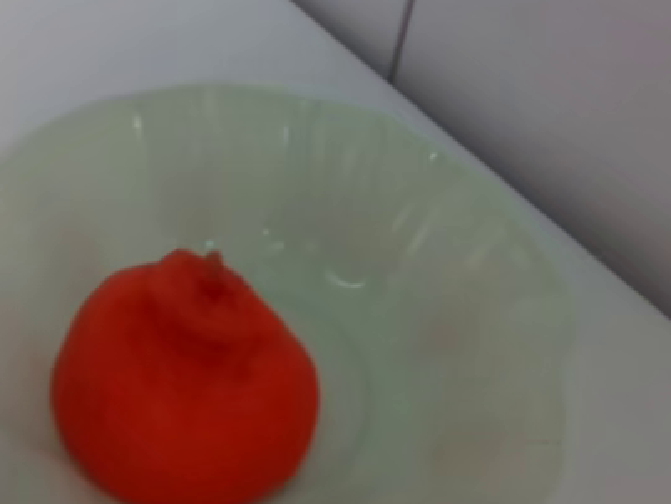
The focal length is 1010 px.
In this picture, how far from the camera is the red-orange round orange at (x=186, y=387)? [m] About 0.311 m.
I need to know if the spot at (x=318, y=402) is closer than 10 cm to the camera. Nope.
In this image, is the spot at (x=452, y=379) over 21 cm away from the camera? Yep.
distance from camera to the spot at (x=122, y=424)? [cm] Depth: 31.2 cm.
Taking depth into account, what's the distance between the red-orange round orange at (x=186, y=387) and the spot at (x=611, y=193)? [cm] Roughly 23.5 cm.
